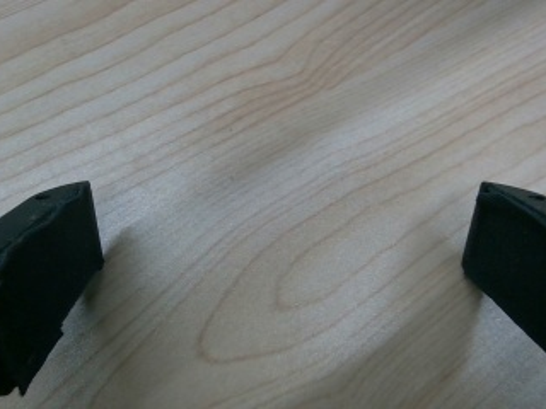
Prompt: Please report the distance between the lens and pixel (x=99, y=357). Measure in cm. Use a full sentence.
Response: From the lens, pixel (x=99, y=357) is about 9.1 centimetres away.

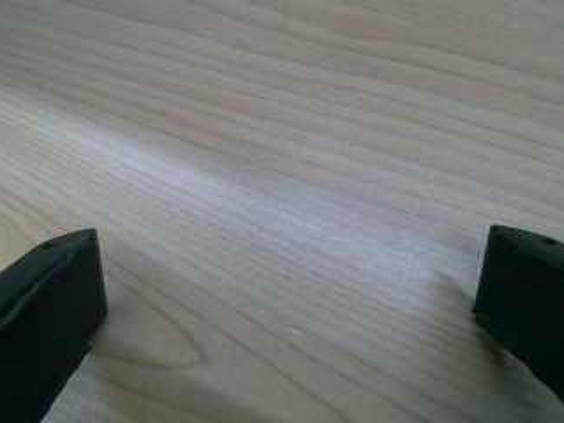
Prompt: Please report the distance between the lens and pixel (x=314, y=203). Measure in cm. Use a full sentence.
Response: From the lens, pixel (x=314, y=203) is about 12.7 centimetres away.

